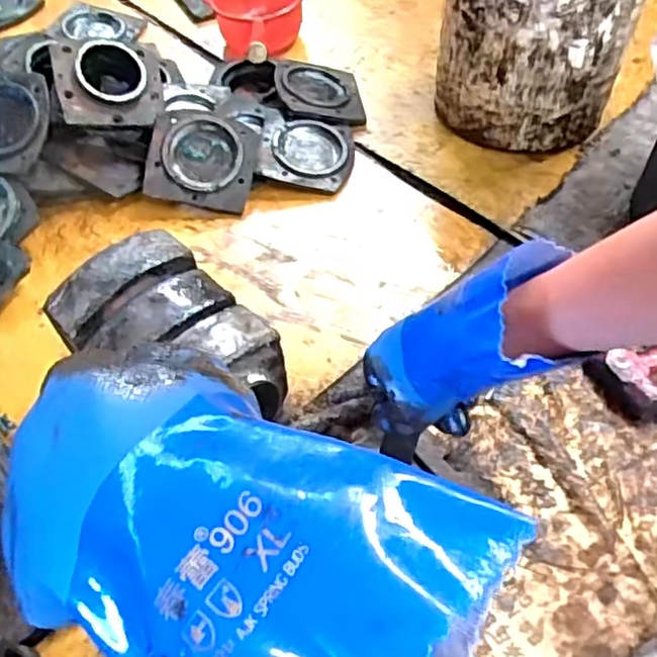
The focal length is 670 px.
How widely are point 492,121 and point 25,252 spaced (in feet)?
2.209

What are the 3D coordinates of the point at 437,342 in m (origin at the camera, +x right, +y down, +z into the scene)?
(0.070, 0.009, 0.430)

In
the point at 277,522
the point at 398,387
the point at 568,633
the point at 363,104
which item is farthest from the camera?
the point at 363,104

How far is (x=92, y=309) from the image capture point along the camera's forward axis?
0.667m

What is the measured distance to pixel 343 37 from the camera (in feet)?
3.742

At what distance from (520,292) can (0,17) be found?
135.6cm

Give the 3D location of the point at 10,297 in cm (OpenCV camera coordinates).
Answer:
(-42.3, -4.1, 89.1)

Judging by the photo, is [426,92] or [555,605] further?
[426,92]

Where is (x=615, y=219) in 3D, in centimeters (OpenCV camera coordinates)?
(38.0, -14.4, 88.9)

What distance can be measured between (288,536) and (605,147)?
0.919 metres

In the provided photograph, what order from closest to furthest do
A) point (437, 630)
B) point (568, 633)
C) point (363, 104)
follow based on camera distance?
point (437, 630) < point (568, 633) < point (363, 104)

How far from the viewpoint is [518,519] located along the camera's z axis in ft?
0.557

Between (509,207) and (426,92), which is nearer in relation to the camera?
(509,207)

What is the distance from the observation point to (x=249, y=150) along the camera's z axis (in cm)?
96.0

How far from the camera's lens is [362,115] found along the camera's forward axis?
1011mm

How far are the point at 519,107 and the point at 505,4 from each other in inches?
5.53

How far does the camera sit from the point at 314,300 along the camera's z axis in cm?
85.6

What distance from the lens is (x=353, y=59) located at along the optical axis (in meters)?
1.106

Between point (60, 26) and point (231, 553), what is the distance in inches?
51.23

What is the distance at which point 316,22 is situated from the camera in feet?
3.769

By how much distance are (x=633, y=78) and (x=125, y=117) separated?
76.7 cm

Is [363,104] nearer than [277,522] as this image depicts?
No

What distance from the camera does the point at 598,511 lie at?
0.664 meters
